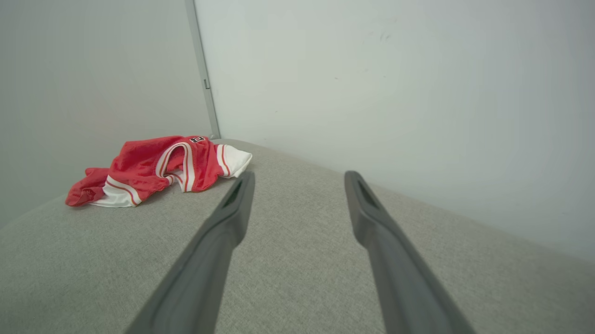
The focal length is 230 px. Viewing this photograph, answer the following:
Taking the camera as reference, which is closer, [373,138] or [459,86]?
[459,86]

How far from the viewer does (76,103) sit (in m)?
0.608

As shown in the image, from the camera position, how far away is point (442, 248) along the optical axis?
0.282 m

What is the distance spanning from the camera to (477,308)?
21.3 cm

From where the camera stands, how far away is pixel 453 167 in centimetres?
47.7

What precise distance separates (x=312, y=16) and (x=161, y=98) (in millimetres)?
575

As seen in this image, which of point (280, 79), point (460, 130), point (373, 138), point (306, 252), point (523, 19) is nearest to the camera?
point (306, 252)

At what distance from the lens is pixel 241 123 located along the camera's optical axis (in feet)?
2.871

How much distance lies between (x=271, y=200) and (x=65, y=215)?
33.7 cm

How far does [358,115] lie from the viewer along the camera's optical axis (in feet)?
1.866

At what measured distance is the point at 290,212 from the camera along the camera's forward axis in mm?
340

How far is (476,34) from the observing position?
38.2 cm

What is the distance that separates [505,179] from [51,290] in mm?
724

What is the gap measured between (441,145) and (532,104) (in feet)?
0.519

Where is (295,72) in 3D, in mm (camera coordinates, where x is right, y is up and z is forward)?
(-1, 259, 639)

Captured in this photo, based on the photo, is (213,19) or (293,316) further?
(213,19)

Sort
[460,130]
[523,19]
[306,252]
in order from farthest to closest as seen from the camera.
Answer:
[460,130] → [523,19] → [306,252]

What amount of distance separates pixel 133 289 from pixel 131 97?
685 mm

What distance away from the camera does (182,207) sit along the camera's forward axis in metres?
0.354

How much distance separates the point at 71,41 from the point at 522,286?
101.2 centimetres

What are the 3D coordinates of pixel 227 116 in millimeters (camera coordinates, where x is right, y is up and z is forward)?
(-278, 194, 919)

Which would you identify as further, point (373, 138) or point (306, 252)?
point (373, 138)

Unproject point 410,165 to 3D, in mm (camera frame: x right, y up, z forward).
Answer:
(269, -4, 532)
